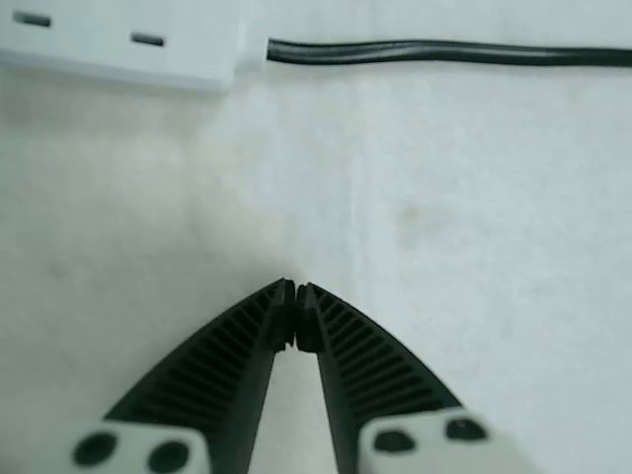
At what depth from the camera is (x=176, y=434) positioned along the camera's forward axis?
0.07m

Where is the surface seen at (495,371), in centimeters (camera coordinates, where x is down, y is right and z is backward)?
(5.4, 6.9, -17.9)

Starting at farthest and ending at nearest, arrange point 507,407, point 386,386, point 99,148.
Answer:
point 507,407
point 99,148
point 386,386

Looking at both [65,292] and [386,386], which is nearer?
[386,386]

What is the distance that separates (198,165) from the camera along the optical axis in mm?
148

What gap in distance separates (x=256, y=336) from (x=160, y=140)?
76 millimetres

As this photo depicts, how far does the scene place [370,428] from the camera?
78 mm

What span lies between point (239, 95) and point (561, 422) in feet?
0.60

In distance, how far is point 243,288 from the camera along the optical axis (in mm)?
156

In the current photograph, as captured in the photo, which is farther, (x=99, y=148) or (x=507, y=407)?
(x=507, y=407)

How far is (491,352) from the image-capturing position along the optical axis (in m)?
0.18

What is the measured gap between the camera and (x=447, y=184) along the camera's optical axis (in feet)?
0.54

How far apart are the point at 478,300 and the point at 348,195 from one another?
2.64 inches

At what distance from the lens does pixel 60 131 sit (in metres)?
0.14

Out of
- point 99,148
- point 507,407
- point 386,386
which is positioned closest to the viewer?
point 386,386

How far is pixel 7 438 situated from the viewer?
149mm

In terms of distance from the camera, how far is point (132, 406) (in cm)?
8.4

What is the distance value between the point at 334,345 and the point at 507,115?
11.3 centimetres

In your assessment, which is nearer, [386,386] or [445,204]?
[386,386]

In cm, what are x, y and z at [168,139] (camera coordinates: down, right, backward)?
(-3.2, -5.0, -14.5)

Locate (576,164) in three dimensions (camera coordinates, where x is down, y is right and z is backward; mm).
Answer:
(-28, 97, -172)

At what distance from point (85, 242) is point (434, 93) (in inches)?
5.05

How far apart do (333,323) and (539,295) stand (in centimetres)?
10.7
